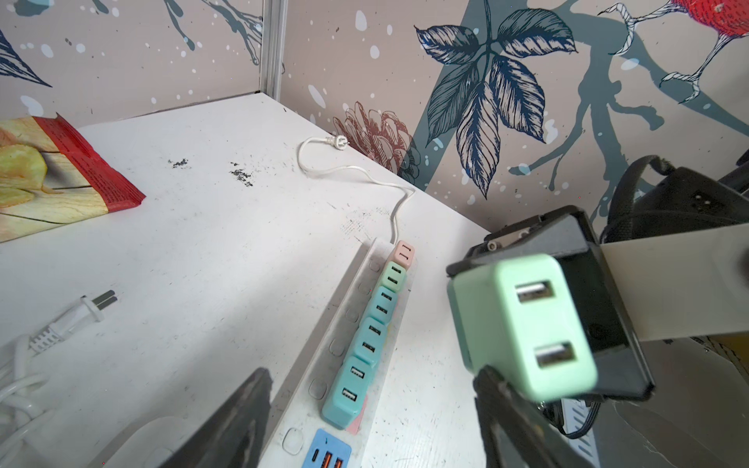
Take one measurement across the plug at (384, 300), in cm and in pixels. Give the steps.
True size ≈ 3.7 cm
Edges: (375, 319), (390, 290)
Size in the image = √((390 − 375)² + (319 − 290)²) = 33 px
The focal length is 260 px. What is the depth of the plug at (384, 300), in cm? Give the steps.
Distance from the camera = focal length × true size / size in the image = 260 × 3.7 / 33 = 29.2 cm
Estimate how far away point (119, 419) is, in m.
0.215
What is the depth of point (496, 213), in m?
0.659
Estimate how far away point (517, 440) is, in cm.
6.8
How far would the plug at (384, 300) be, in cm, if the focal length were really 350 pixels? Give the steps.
Distance from the camera = focal length × true size / size in the image = 350 × 3.7 / 33 = 39.2 cm
